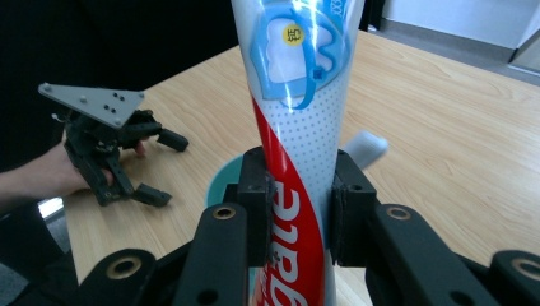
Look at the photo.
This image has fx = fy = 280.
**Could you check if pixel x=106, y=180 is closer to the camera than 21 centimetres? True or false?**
false

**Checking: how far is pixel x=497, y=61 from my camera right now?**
approx. 138.8 centimetres

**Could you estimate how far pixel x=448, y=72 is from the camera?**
approx. 42.8 centimetres

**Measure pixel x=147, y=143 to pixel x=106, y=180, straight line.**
approx. 13.8 centimetres

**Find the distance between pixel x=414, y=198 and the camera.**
approx. 29.3 centimetres

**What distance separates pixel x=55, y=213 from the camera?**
approx. 117.6 centimetres

